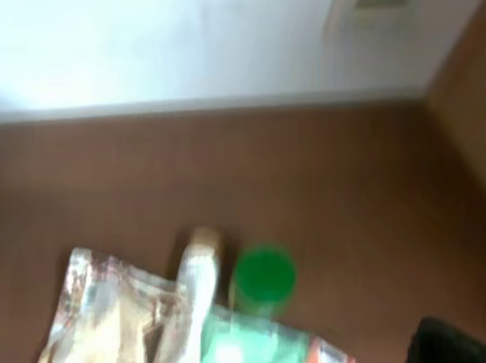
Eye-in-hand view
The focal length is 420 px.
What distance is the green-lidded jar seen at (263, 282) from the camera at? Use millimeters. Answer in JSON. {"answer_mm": 456}
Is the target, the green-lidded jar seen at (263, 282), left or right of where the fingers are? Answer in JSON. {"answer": "right"}
